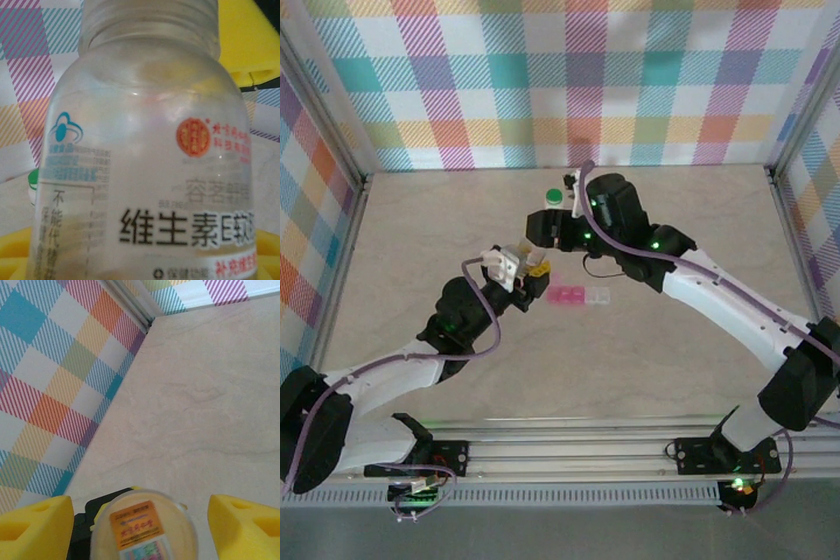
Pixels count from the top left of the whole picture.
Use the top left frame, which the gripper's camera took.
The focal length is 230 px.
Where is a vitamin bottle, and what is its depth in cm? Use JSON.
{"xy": [149, 175], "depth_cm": 4.9}
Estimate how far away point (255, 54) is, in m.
0.087
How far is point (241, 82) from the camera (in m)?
0.103
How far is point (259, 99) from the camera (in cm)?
70.3
